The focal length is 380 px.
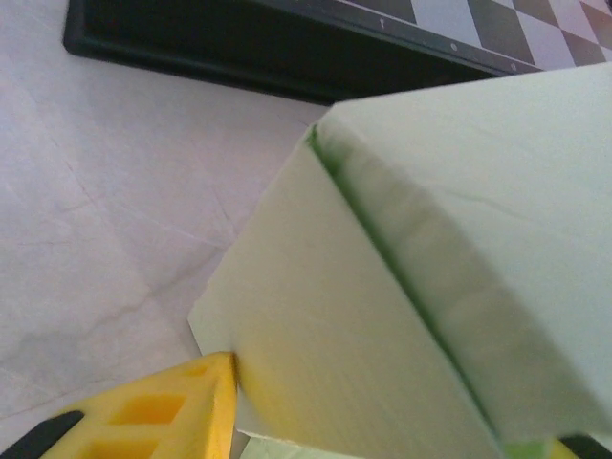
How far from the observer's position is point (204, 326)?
0.11m

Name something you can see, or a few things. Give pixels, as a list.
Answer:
- paper box (430, 288)

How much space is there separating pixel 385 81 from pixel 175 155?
10.3cm

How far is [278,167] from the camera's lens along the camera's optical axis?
0.16 m

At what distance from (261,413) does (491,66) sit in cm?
18.2

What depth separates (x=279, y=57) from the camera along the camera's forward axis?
15.7 cm

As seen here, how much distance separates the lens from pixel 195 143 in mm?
148

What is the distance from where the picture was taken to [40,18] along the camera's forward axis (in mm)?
141

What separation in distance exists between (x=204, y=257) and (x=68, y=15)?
0.11 m

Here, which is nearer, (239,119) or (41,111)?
(41,111)

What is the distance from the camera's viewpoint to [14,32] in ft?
0.44

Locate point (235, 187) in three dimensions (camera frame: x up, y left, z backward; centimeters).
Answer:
(1.7, 2.6, -14.8)

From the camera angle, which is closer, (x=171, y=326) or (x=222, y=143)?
(x=171, y=326)

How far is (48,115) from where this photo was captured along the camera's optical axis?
0.13 m

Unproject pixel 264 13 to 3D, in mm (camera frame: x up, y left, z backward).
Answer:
(78, 13, -135)

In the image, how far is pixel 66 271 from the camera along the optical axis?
115 mm

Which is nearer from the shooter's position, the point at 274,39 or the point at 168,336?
the point at 168,336
